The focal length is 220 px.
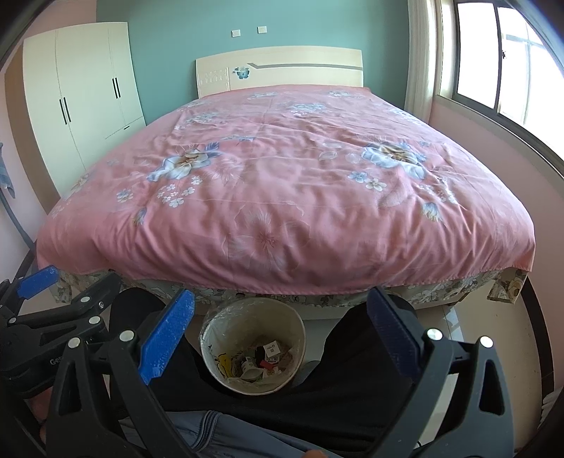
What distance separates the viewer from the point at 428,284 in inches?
15.49

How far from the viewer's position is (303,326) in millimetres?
461

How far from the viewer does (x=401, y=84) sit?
1.719 m

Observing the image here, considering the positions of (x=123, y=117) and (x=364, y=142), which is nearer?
(x=364, y=142)

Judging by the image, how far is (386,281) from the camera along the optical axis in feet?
1.240

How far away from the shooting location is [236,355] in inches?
22.93

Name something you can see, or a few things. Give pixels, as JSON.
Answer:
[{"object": "window", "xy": [507, 60]}]

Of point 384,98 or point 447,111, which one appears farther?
point 384,98

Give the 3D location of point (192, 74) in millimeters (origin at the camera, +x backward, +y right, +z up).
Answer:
(-1836, -984, 1777)

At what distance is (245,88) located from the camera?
6.246 ft

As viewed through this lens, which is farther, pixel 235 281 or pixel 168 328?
pixel 235 281

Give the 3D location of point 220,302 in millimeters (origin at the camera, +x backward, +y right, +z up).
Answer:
(-502, -145, -176)

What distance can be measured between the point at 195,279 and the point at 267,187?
0.232 m

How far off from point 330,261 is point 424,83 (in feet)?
6.995

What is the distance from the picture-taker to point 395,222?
1.164 ft

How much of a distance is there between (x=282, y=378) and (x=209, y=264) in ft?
0.945

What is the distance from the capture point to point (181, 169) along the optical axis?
525 millimetres

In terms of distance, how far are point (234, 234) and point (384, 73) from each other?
8.109 ft
